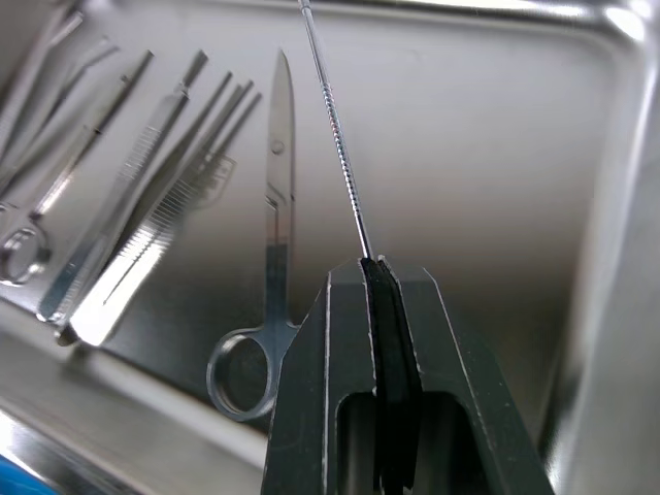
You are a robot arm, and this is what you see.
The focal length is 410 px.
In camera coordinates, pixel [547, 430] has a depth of ninety-six millimetres.
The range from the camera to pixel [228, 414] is one hundred twelve millimetres.
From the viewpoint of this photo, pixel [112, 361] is one hundred thirty-four millimetres away.
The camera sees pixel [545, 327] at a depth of one hundred three millimetres.
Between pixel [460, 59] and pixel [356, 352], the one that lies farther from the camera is pixel [460, 59].
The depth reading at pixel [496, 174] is one hundred twenty-four millimetres.
